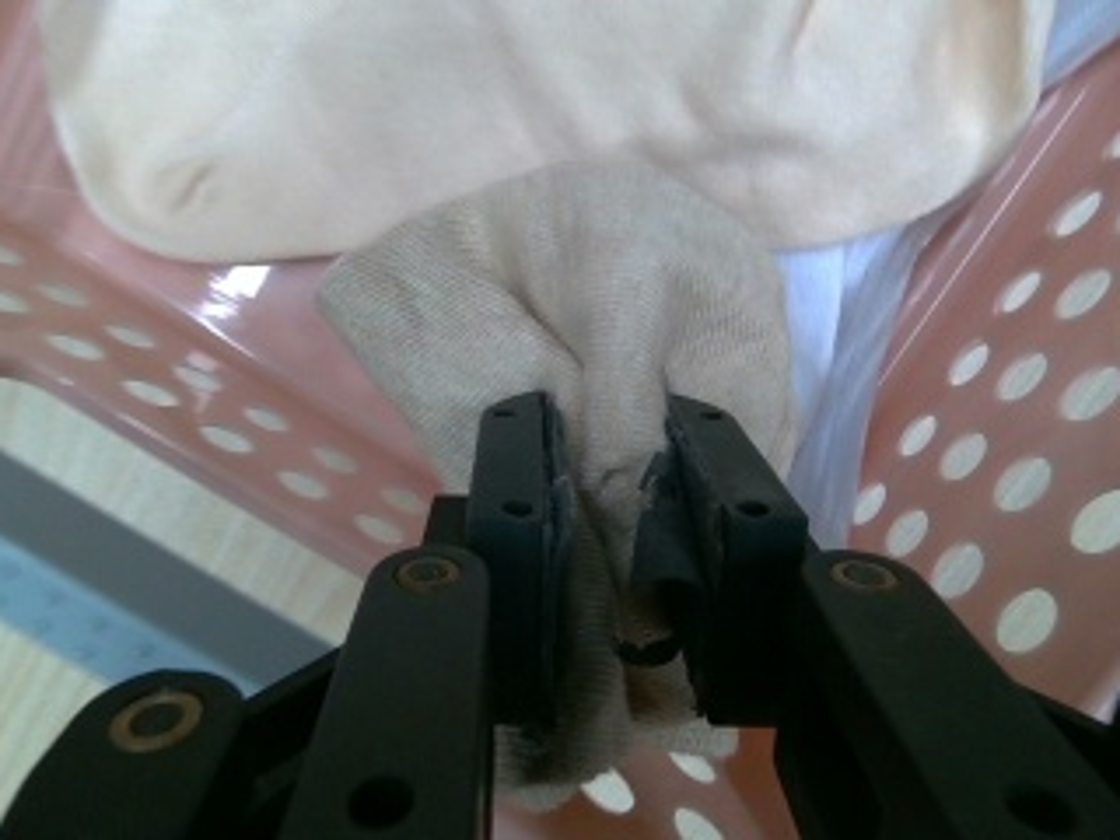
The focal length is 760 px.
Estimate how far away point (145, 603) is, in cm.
8.8
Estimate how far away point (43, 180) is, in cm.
15.8
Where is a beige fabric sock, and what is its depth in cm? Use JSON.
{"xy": [579, 288], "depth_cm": 10.9}
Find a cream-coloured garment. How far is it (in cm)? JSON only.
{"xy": [274, 124], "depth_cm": 14.9}
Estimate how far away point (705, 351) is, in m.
0.108
